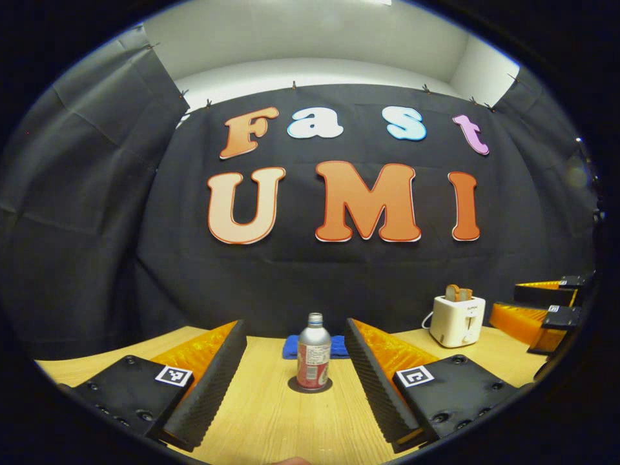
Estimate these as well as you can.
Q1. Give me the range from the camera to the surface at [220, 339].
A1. 103 millimetres.

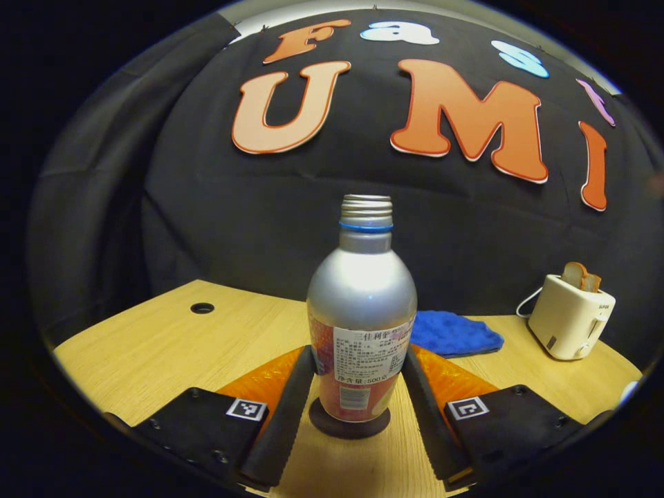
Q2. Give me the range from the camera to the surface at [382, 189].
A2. 340 millimetres.

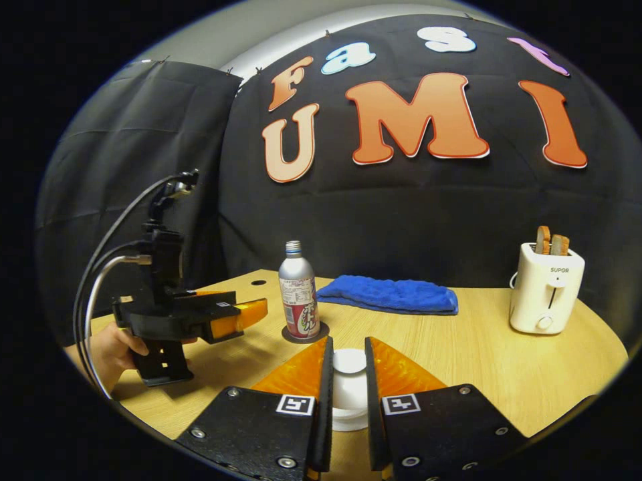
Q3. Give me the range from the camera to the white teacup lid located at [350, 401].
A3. 81 millimetres.

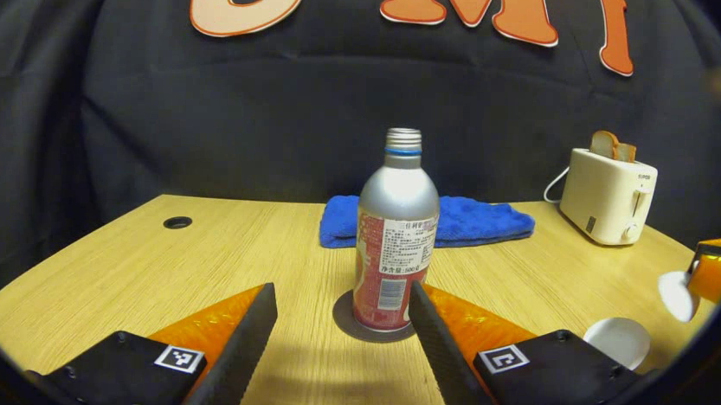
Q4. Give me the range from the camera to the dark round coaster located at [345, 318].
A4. 213 millimetres.

